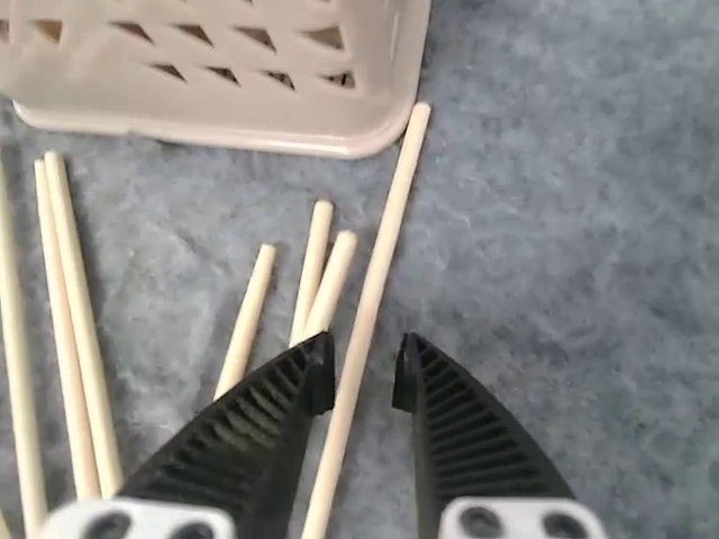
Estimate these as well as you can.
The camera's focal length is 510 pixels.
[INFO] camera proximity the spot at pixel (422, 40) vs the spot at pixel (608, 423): the spot at pixel (608, 423)
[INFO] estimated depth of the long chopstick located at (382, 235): 14.7 centimeters
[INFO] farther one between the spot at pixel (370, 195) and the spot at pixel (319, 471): the spot at pixel (370, 195)
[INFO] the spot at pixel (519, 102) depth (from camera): 15.5 centimeters
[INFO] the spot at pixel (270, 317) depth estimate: 14.9 centimeters
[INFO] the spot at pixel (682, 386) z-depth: 12.9 centimeters
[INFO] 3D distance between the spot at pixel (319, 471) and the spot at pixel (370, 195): 8.0 centimeters
